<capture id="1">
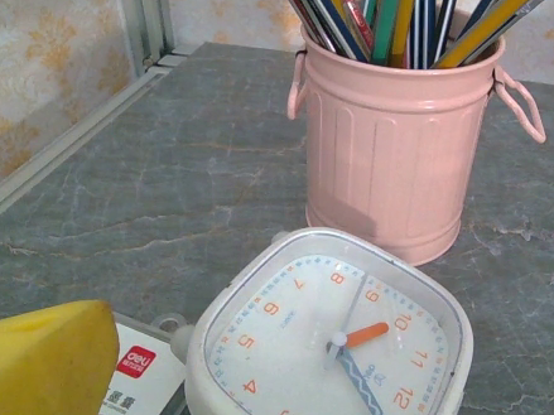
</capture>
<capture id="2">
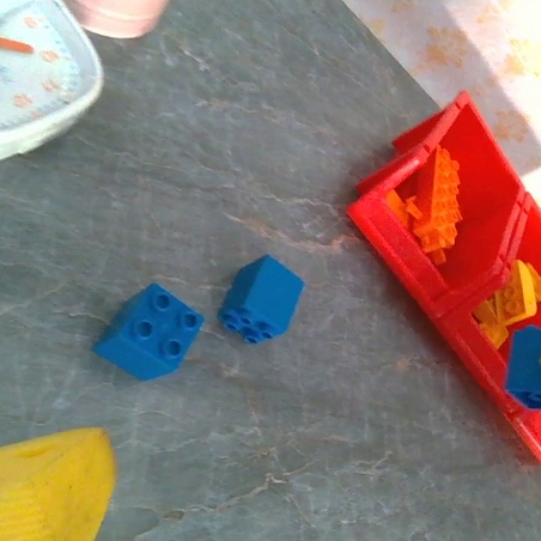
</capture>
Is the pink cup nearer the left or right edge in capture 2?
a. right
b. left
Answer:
b. left
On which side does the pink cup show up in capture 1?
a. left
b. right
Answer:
b. right
